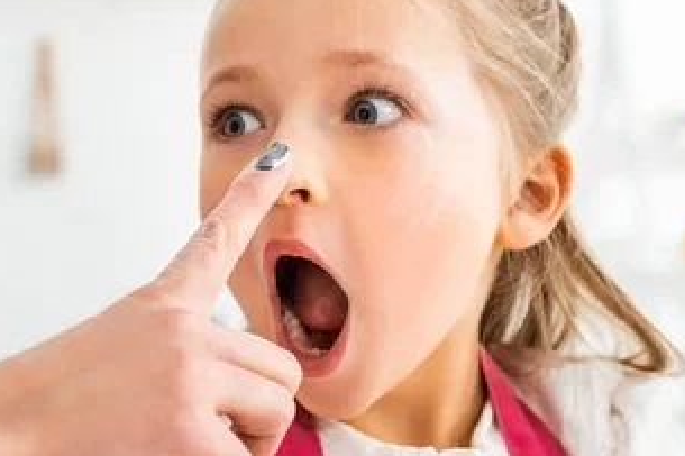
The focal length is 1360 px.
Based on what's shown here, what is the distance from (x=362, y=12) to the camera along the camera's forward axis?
2.83 feet

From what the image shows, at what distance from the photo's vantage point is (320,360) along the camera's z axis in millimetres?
837

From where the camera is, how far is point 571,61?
1.10m

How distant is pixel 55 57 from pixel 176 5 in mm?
299

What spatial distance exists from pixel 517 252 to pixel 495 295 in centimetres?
4

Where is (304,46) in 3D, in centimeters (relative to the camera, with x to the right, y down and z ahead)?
(-2, -11, 84)

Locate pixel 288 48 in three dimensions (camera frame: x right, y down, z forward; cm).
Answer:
(-3, -11, 84)

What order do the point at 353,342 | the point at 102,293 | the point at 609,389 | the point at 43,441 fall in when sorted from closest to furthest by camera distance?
the point at 43,441
the point at 353,342
the point at 609,389
the point at 102,293

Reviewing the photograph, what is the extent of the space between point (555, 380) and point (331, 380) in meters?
0.23

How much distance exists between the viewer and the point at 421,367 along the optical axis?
983mm

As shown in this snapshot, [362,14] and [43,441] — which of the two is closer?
[43,441]

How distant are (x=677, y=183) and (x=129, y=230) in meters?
1.32

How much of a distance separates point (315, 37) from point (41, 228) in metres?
2.26

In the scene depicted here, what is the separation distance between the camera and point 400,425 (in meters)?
0.98

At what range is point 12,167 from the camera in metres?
2.98

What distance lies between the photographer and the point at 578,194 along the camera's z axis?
322 centimetres

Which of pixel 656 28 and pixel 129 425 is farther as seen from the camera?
pixel 656 28

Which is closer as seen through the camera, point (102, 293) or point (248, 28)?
point (248, 28)

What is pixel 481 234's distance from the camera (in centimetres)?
92

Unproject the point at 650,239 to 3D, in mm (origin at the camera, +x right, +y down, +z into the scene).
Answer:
(727, 27, 3286)

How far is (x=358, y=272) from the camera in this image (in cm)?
84

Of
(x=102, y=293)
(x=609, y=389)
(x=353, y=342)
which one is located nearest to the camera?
(x=353, y=342)

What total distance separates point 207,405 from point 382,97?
37 cm
